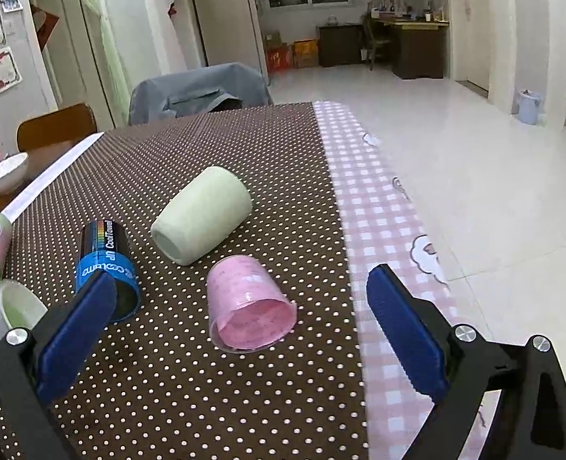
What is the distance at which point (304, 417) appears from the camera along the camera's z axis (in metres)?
0.204

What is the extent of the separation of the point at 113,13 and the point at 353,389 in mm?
2619

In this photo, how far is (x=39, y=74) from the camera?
113.7cm

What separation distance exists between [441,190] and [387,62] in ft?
10.841

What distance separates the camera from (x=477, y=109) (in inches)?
97.50

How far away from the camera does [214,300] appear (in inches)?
9.82

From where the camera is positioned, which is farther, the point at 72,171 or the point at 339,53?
the point at 339,53

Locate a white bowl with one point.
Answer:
(5, 172)

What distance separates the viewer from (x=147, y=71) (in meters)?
2.046

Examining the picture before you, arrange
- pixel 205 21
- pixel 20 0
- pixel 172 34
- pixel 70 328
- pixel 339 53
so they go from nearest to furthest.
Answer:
1. pixel 70 328
2. pixel 20 0
3. pixel 172 34
4. pixel 205 21
5. pixel 339 53

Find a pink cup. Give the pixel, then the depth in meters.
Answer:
(247, 305), 0.228 meters

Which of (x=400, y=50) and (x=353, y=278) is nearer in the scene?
(x=353, y=278)

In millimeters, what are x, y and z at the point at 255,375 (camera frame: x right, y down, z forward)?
(-19, 120, 238)

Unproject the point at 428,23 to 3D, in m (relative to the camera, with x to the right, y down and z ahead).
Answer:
(1.859, -2.338, 2.888)

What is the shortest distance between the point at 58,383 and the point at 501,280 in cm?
145.3

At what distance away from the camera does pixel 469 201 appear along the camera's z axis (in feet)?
4.924

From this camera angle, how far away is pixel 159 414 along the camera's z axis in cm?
20.8

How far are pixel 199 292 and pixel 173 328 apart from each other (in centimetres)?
4.9

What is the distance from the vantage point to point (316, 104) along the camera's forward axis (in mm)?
731

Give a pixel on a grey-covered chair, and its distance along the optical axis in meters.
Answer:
[199,96], 0.953 meters
